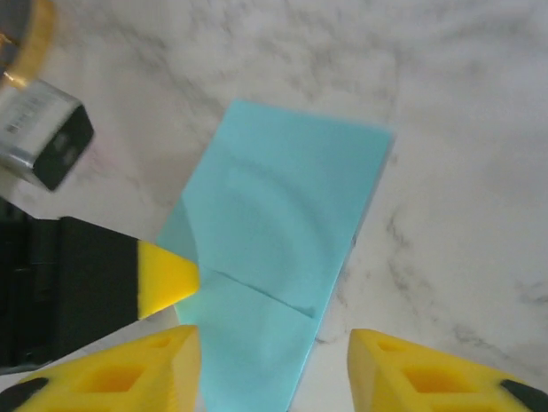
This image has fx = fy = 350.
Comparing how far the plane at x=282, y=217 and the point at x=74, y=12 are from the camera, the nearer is the plane at x=282, y=217.
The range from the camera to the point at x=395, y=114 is 17.5 centimetres.
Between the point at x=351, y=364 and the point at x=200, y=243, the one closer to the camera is the point at x=351, y=364.
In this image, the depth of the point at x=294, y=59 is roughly 21.2 centimetres.
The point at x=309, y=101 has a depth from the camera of 20.0 centimetres.
